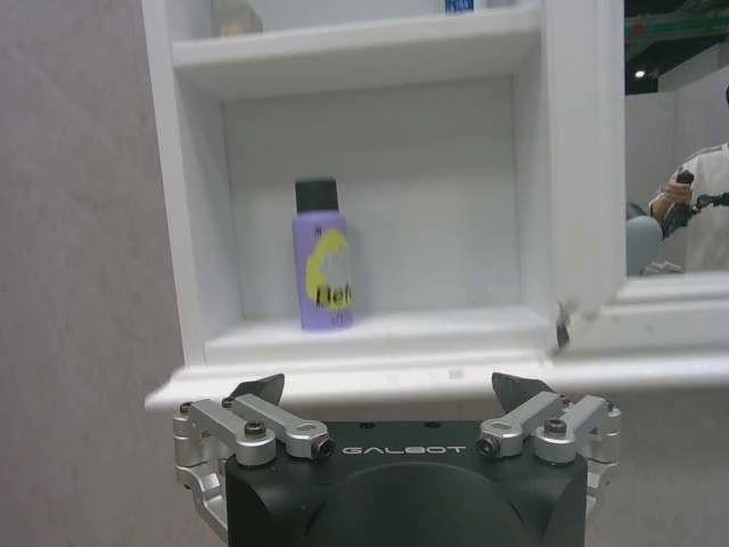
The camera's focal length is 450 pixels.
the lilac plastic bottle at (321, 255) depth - 35.3 centimeters.
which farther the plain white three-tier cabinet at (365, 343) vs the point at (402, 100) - The point at (402, 100).
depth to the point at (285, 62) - 33.1 centimeters.
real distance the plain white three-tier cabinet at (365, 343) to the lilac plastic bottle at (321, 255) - 7.8 centimeters.
